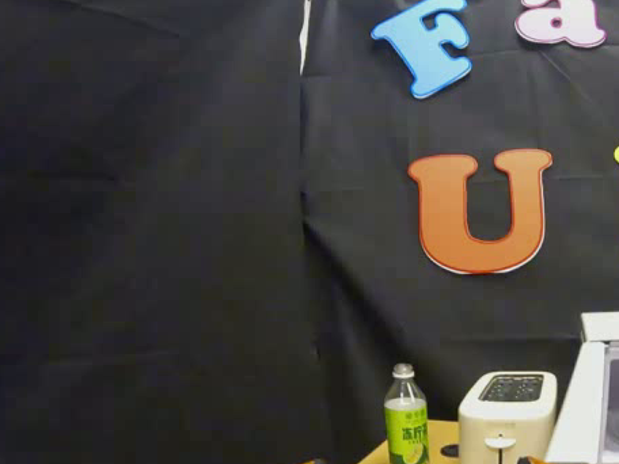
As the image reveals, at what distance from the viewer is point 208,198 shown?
2.933ft

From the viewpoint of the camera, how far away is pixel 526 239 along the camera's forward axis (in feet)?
2.70

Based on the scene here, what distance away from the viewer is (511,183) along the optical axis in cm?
85.7

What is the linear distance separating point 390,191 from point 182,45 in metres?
0.63

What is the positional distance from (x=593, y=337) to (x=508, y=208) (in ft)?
1.54

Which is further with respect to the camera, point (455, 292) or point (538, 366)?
point (455, 292)

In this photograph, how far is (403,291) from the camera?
3.067 feet

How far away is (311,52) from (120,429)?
3.785 feet

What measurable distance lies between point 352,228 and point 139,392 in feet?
2.04

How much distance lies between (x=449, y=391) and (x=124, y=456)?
2.295 ft

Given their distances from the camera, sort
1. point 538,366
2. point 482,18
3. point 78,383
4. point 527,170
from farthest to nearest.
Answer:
point 482,18 > point 527,170 > point 538,366 > point 78,383

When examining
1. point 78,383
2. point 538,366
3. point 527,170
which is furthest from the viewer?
point 527,170

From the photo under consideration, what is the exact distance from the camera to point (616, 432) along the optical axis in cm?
45.1

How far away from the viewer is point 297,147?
1082 millimetres

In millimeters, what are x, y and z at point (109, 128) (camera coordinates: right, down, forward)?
(-396, -226, 752)

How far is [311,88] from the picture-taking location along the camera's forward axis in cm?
114.7

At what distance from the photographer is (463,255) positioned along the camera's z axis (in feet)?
2.90

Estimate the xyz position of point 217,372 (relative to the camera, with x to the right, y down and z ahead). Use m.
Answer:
(-0.200, 0.313, 0.834)

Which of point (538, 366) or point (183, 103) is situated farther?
point (183, 103)

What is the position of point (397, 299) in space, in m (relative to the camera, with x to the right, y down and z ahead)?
(0.192, 0.170, 0.939)

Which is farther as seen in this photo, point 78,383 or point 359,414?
point 359,414

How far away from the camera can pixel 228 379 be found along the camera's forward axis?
2.785 feet

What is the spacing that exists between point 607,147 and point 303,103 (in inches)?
30.66
